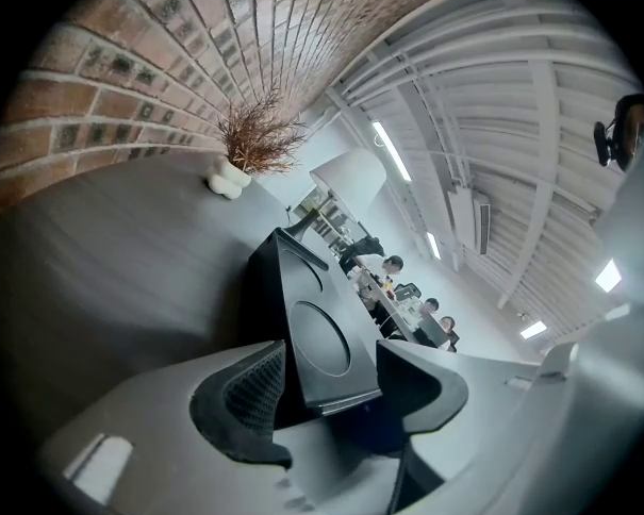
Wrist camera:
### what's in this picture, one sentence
A robot or hand-held gripper reaches toward a black object with round recesses on a dark tabletop, in a brick-walled room with people working in the background.

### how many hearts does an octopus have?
An octopus has three hearts.

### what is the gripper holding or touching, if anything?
Possibly the black object between its fingers; contact isn't clear.

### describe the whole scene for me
A fisheye wrist view, tilted to one side, shows a gripper with black fingertips near a black object with round recesses on a dark grey tabletop. A white vase with dried reddish-brown stems and a white lamp-like object stand nearby, next to a brick wall. In the background, people are at desks under a white ceiling with exposed beams and bright lights.

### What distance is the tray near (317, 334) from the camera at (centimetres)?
approx. 15.2 cm

